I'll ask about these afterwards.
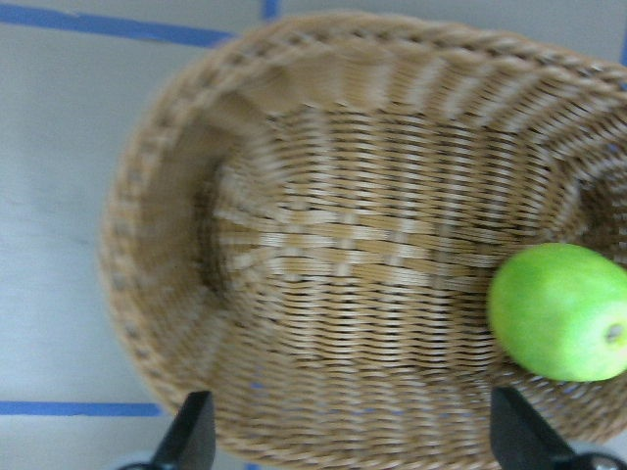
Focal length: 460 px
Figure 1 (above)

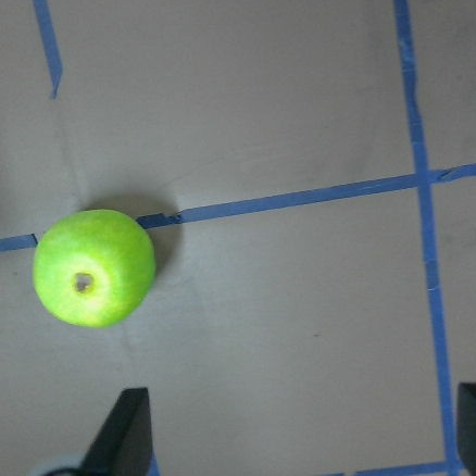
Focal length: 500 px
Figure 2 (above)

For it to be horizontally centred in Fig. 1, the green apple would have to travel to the left.
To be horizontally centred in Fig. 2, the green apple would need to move right.
